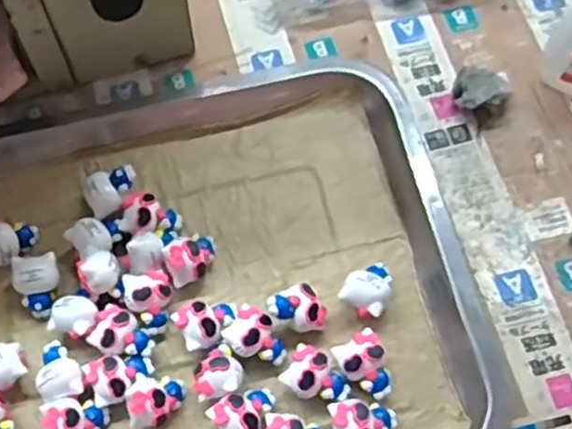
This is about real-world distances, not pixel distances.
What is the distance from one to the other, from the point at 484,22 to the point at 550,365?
9.20 inches

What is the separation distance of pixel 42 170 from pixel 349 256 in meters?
0.20

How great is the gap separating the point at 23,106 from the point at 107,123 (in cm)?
5.4

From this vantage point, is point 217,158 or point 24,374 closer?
point 24,374

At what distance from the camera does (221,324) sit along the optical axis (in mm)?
397

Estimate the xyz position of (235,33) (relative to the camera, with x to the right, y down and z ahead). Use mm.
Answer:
(-34, -118, 511)

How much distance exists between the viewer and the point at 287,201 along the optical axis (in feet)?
1.48

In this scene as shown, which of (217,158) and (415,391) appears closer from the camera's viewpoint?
(415,391)

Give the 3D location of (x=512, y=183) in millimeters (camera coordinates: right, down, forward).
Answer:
(135, -16, 459)

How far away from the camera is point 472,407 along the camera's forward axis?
383 mm

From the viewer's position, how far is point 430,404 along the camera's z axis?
39.3cm

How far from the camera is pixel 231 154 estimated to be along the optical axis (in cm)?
46.3

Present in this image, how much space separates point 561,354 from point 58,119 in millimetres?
339

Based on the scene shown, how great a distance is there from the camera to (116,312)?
1.291ft

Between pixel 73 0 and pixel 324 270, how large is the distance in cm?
20.9

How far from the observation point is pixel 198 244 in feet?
1.39

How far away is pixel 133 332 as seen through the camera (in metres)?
0.39

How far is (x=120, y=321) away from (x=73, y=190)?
99 millimetres

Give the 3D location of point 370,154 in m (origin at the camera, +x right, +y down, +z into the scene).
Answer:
(0.051, -0.035, 0.463)

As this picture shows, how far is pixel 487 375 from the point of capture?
1.262 ft
